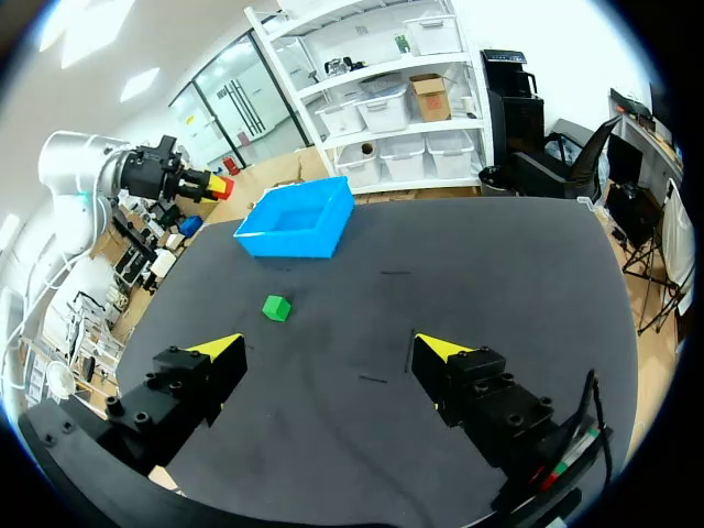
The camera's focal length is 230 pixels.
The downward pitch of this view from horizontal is 45°.
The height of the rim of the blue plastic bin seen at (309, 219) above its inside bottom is 6.9cm.
